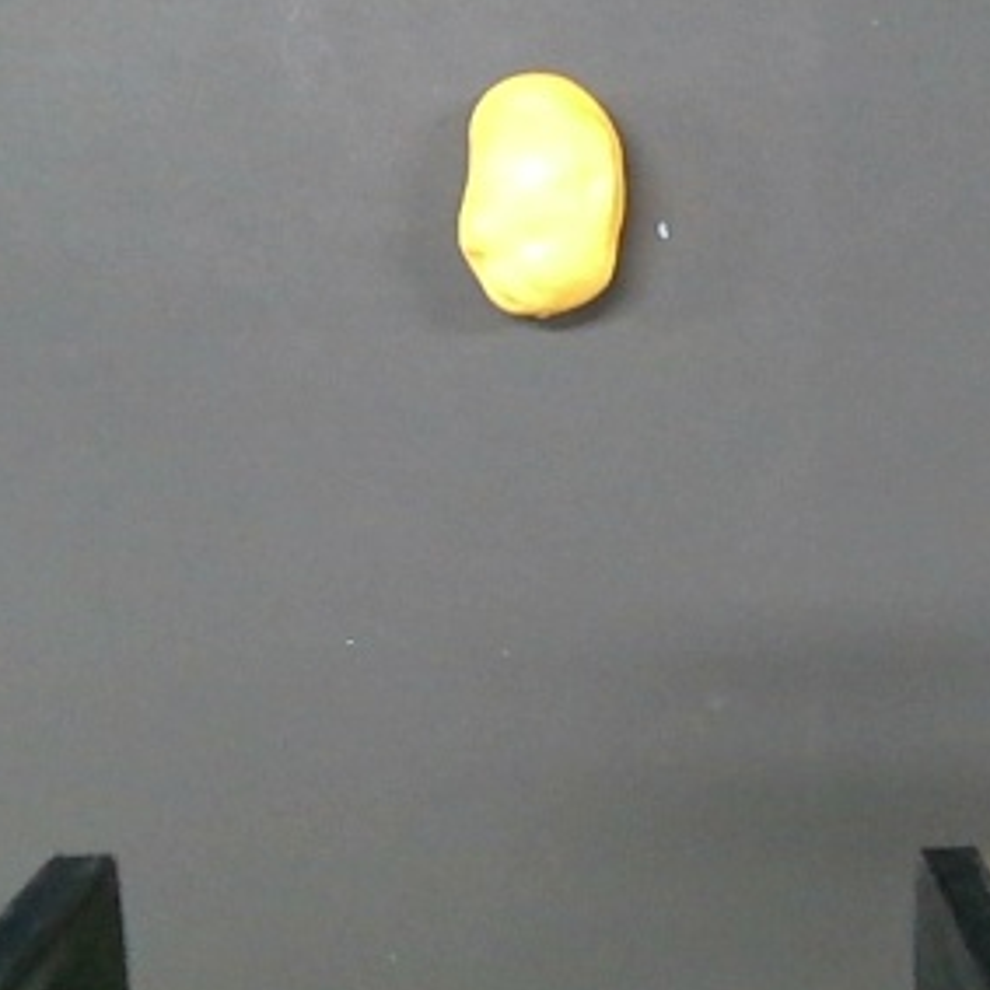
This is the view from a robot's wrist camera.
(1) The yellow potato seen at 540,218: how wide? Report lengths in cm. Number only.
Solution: 6.0
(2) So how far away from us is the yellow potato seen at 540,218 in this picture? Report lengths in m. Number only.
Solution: 0.513
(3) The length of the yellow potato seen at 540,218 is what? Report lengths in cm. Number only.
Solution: 9.2
